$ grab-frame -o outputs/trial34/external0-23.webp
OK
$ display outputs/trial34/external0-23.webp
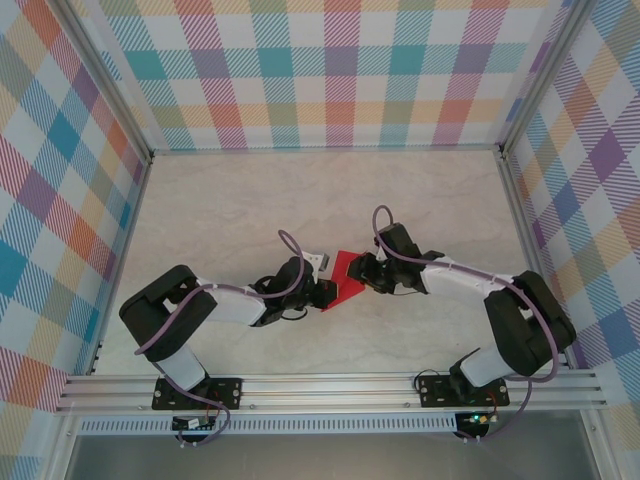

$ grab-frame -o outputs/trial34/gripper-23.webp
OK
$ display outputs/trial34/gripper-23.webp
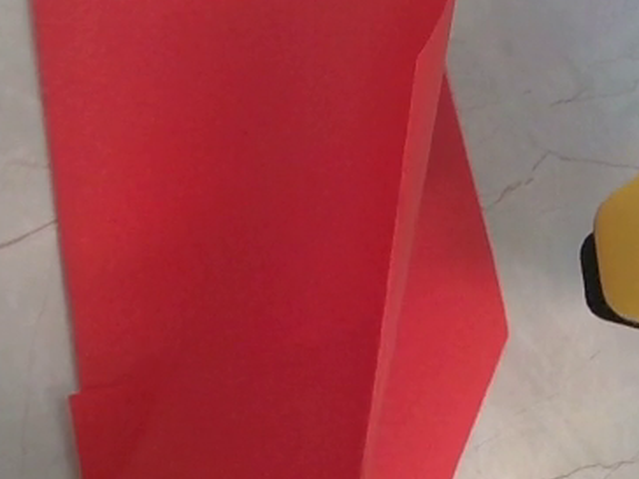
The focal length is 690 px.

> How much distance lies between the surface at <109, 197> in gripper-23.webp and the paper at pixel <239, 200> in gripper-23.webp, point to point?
~0.02 metres
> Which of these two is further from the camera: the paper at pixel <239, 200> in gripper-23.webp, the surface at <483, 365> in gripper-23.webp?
The surface at <483, 365> in gripper-23.webp is further away.
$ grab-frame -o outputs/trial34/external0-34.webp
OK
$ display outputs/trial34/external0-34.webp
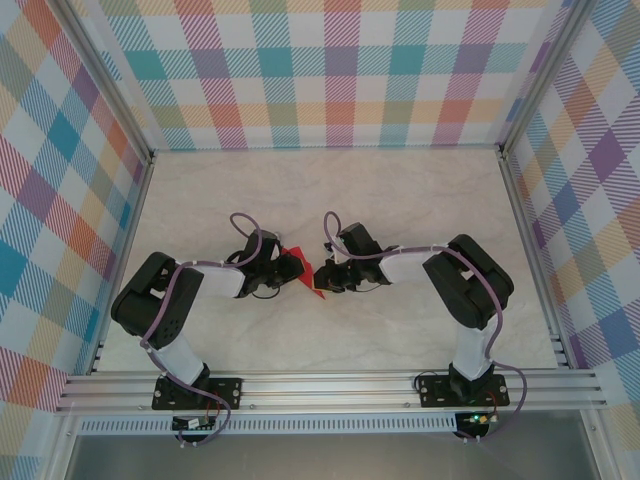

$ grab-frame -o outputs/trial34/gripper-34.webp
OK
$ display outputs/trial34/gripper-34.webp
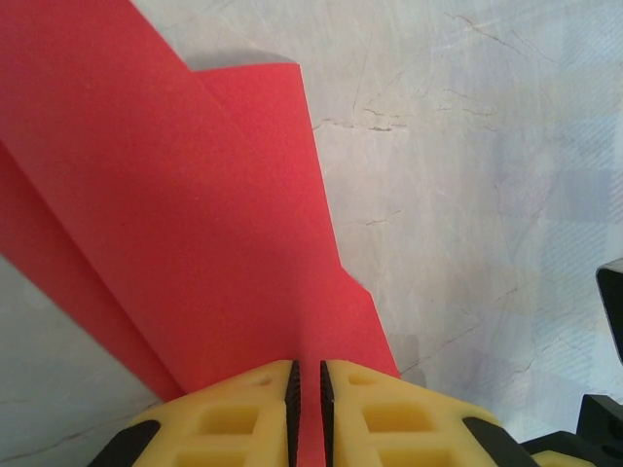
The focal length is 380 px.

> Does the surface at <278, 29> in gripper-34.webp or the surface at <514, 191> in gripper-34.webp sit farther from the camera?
That's the surface at <514, 191> in gripper-34.webp.
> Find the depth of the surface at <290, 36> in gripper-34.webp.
That's 0.09 metres.
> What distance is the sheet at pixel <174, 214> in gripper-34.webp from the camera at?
0.07 metres.
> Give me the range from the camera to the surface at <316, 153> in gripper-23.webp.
Depth: 0.14 metres.
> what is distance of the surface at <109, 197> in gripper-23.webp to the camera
0.12 metres from the camera.
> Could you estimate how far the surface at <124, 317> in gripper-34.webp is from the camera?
Maybe 0.07 metres.
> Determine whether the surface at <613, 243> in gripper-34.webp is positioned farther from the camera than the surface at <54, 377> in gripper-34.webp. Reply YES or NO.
YES
